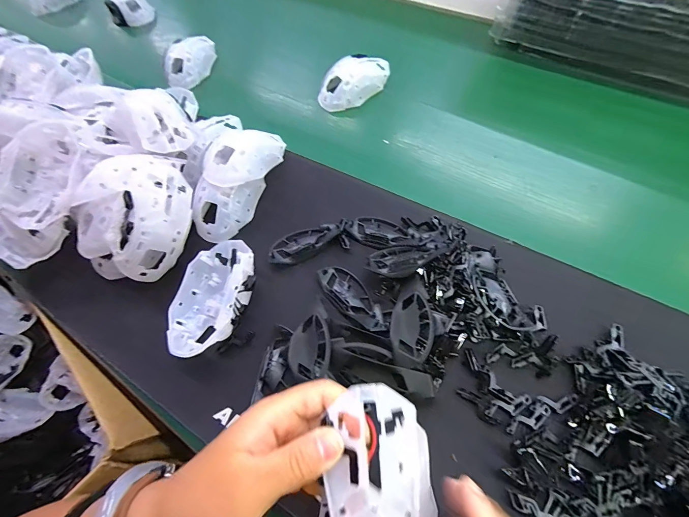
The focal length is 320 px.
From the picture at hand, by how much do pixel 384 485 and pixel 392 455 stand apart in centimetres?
1.5

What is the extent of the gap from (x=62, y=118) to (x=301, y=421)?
407 mm

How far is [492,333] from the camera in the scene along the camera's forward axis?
280 mm

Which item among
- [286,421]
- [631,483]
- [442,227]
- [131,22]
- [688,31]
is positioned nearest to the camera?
[286,421]

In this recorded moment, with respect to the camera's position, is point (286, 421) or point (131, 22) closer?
point (286, 421)

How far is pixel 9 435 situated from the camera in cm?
44.2

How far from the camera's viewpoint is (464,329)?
283mm

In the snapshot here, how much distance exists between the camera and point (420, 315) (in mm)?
279

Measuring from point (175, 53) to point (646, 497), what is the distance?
0.729 m

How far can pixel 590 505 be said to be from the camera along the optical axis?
221 mm

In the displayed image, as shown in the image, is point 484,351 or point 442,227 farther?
point 442,227

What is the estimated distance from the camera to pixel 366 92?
455 mm

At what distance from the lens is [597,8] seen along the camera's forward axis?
1.366ft

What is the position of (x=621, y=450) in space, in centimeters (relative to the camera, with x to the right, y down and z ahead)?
(20.0, 13.9, 23.1)

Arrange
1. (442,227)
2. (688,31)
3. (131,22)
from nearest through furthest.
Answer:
(442,227), (688,31), (131,22)

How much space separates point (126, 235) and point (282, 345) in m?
0.176

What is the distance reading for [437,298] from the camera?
0.297 metres

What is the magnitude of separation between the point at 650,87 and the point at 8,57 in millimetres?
851

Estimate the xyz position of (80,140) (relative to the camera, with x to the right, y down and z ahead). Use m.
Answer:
(-0.295, -0.131, 0.357)

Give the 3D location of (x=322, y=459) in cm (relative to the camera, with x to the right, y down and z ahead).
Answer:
(-1.2, 10.7, 17.0)

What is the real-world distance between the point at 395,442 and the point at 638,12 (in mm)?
575

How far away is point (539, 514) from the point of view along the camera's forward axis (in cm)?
22.3

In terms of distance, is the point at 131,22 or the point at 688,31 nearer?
the point at 688,31
